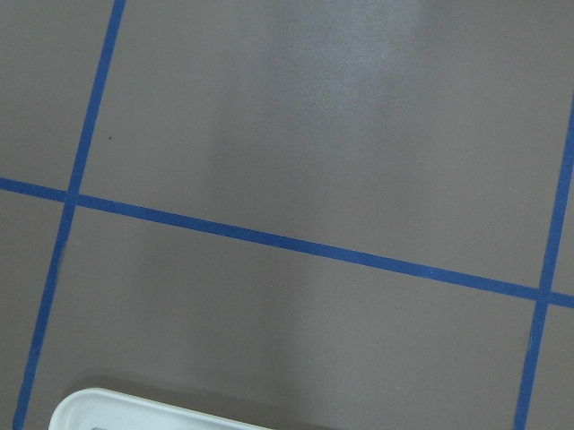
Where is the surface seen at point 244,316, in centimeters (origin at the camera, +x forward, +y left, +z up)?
(34.6, 3.6, -8.7)

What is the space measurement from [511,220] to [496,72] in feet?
0.416

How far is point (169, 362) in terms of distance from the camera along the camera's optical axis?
0.346 meters

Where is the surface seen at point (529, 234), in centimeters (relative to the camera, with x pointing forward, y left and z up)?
(34.3, -20.1, -1.7)

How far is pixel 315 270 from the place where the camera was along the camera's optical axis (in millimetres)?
347

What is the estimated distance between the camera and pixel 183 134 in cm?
35.5

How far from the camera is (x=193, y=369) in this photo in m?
0.345

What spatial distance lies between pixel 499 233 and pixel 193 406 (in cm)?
29.2

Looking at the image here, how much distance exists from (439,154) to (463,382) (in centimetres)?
19.0

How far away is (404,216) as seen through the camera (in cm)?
34.7

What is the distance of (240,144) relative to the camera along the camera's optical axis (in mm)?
353

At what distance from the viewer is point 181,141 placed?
1.163 feet

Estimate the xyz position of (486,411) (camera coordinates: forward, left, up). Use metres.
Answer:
(0.337, -0.163, -0.162)

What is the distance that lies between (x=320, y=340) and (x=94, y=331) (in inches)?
7.50

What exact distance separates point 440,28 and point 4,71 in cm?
38.1

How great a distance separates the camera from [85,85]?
35.9 cm

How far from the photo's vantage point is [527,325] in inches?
13.38

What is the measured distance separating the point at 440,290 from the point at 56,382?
0.332 metres
